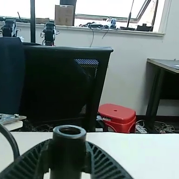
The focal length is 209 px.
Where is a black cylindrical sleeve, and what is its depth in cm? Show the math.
Position in the image: (68, 160)
Opposite edges: (49, 159), (84, 160)
Span in pixels = sqrt((84 - 49)**2 + (160 - 159)**2) = 35 px
True span ~ 2.2 cm
Distance from the camera = focal length * true span / span in pixels = 209 * 2.2 / 35 = 13.1 cm
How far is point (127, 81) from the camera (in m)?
2.595
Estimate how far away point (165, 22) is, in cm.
242.2
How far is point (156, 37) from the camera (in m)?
2.474
